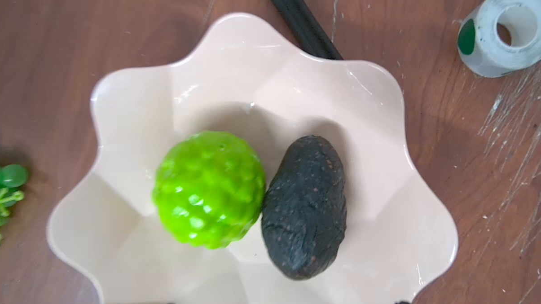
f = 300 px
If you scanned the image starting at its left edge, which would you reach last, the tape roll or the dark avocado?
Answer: The tape roll
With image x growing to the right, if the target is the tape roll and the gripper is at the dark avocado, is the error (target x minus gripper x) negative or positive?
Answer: Positive
